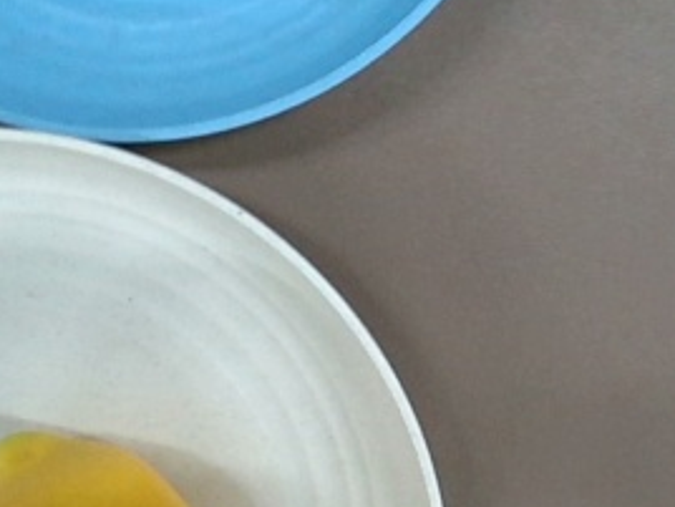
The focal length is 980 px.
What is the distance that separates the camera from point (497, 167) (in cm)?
25.6

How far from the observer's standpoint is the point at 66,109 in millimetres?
231

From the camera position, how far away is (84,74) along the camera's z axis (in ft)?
0.778

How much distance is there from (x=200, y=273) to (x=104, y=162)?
0.127 feet

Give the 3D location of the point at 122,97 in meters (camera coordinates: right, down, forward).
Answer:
(-0.053, -0.038, 0.235)

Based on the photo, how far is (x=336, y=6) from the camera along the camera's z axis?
23.8 centimetres

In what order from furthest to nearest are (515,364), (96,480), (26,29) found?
(515,364), (26,29), (96,480)

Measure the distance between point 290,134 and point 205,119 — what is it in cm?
3.0

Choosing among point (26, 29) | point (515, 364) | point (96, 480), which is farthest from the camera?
point (515, 364)

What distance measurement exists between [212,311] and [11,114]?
0.070m

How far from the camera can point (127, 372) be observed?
9.98 inches

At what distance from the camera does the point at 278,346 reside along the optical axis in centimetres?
24.6

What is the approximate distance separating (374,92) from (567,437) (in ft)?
0.343

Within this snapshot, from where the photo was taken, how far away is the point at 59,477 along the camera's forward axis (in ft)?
0.709

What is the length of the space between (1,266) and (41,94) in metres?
0.047

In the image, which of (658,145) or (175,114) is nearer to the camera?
(175,114)

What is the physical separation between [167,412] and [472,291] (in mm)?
86

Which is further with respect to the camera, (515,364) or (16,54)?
(515,364)

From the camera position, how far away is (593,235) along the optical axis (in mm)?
259

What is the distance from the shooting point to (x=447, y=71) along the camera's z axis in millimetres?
253

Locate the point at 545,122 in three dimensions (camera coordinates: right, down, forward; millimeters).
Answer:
(52, -33, 255)

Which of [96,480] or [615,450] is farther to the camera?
[615,450]

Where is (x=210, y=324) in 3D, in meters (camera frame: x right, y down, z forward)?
(-0.033, 0.018, 0.249)
